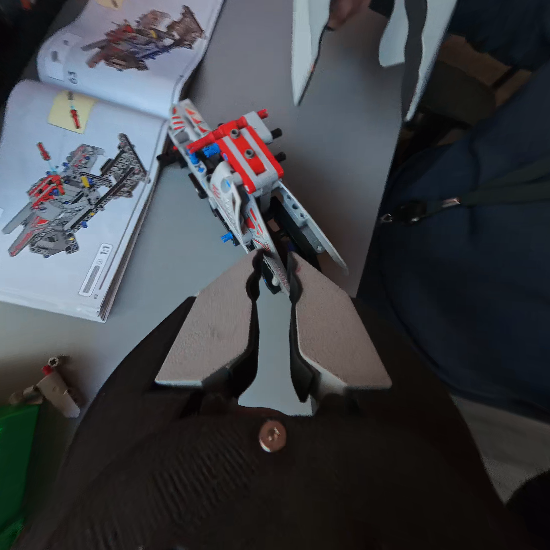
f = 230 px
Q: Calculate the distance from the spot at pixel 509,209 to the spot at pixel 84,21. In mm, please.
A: 459
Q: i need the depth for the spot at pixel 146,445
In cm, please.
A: 4.8
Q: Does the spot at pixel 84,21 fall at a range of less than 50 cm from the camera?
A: yep
